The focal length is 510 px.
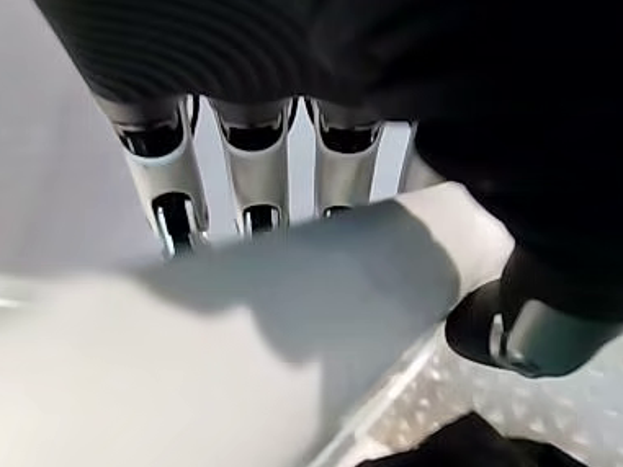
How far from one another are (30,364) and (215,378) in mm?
32

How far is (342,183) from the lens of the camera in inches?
5.03

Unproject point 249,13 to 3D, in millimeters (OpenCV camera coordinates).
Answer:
(-9, -32, 81)

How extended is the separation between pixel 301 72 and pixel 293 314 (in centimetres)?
5.0

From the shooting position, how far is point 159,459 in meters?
0.086

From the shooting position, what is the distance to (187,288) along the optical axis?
105mm

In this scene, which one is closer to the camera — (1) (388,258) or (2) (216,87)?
(2) (216,87)

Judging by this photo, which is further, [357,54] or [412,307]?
[412,307]

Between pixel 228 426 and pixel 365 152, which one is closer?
pixel 228 426

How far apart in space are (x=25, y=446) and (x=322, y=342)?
0.061 meters

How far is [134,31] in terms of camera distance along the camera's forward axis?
0.293 feet

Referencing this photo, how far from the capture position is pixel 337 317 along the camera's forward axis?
0.117 metres

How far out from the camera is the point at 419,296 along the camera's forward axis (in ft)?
0.413

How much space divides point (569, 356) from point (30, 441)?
108mm

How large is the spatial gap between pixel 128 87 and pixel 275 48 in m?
0.034

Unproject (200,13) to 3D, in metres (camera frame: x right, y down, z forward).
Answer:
(-0.017, -0.032, 0.084)

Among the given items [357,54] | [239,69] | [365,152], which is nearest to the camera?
[357,54]

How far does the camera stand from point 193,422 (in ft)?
0.301

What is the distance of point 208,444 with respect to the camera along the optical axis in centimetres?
9.2

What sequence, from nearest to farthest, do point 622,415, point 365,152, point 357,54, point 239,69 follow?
point 357,54, point 239,69, point 365,152, point 622,415

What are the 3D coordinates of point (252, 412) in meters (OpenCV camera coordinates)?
(-0.012, 0.036, 0.098)

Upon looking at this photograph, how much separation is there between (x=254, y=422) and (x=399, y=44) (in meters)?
0.072

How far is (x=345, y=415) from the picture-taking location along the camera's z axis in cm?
10.9
